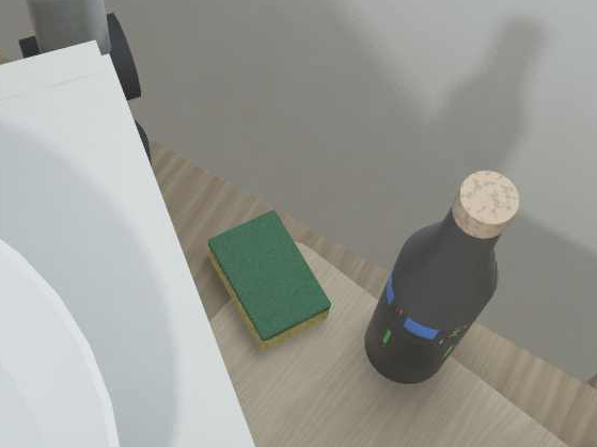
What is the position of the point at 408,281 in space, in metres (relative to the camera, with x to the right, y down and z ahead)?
(0.063, 0.033, 0.537)

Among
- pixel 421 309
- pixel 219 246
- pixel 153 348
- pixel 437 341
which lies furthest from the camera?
pixel 219 246

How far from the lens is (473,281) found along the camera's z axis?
51.6cm

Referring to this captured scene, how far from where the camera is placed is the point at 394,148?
1.079 meters

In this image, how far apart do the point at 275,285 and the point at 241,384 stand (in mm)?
73

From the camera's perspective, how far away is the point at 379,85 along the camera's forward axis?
997mm

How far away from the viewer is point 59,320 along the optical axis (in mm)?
310

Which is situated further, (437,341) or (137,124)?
(137,124)

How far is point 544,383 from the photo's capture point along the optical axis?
66.9cm

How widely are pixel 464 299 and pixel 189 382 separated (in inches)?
8.78

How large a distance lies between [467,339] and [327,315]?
0.343 feet

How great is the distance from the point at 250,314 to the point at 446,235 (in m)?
0.197

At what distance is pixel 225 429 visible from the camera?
0.342 meters

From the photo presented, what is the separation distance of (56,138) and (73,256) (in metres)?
0.055

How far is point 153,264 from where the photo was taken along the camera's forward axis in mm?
368

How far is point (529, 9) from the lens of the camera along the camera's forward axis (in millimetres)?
797

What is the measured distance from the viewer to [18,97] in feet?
1.302

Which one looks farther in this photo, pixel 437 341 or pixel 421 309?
pixel 437 341

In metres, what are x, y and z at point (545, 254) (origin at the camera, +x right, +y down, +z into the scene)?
(0.288, 0.036, 1.090)

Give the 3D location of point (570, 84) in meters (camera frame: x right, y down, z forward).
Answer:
(0.246, -0.125, 0.844)

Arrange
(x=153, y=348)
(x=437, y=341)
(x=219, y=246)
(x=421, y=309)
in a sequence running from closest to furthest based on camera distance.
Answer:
(x=153, y=348) < (x=421, y=309) < (x=437, y=341) < (x=219, y=246)

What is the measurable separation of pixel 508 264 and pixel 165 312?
2.788ft
